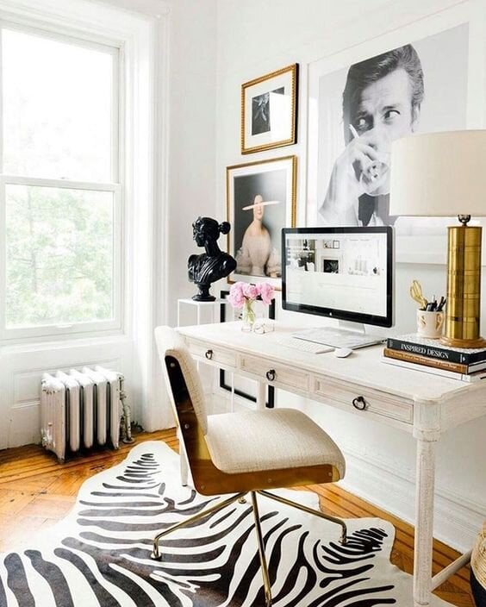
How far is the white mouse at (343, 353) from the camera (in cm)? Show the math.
Edges: (333, 352), (352, 352)
True span ≈ 7.0 cm
Span in pixels = 352 − 333 = 19 px
Focal length ≈ 570 px
Distance from the camera = focal length × true span ÷ span in pixels = 570 × 7.0 ÷ 19 = 210.0 cm
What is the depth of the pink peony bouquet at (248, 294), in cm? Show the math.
Edges: (228, 295), (273, 295)
True span ≈ 21.2 cm
Span in pixels = 273 − 228 = 45 px
Distance from the camera = focal length × true span ÷ span in pixels = 570 × 21.2 ÷ 45 = 268.5 cm
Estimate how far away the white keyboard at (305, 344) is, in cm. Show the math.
Edges: (278, 338), (332, 352)
True span ≈ 22.2 cm
Span in pixels = √((332 − 278)² + (352 − 338)²) = 56 px
Distance from the camera = focal length × true span ÷ span in pixels = 570 × 22.2 ÷ 56 = 226.0 cm
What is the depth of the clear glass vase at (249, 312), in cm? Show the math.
Edges: (247, 298), (249, 331)
True span ≈ 15.2 cm
Span in pixels = √((249 − 247)² + (331 − 298)²) = 33 px
Distance from the camera = focal length × true span ÷ span in pixels = 570 × 15.2 ÷ 33 = 262.5 cm
